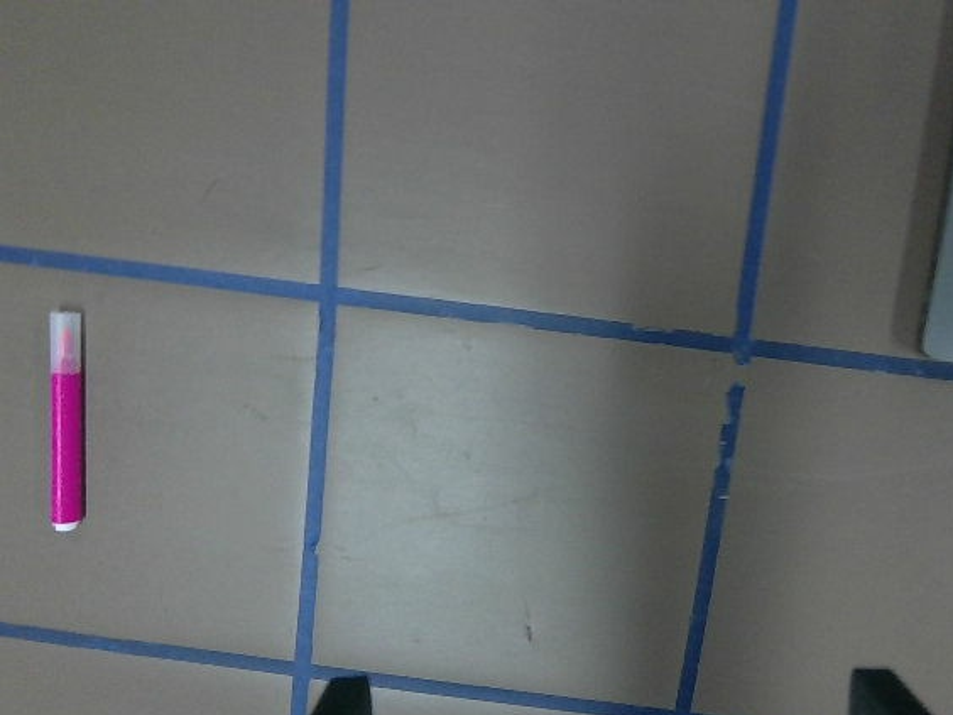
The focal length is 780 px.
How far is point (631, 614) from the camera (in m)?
0.486
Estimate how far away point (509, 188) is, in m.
0.439
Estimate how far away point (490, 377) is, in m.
0.459
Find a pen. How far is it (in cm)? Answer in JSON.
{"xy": [65, 325], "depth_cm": 44.9}
